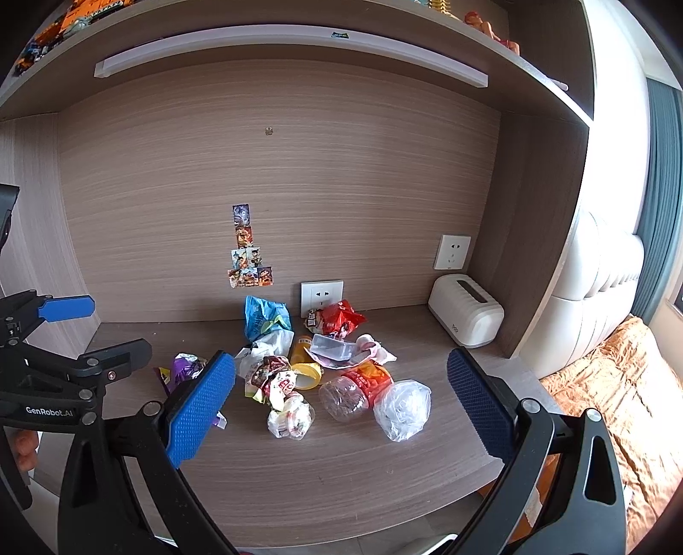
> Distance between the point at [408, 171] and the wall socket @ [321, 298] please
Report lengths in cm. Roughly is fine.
30cm.
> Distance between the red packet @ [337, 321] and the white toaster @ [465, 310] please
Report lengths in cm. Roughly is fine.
25cm.
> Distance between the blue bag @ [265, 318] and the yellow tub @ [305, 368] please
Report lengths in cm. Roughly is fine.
12cm.
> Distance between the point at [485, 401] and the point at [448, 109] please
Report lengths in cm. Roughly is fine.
51cm.
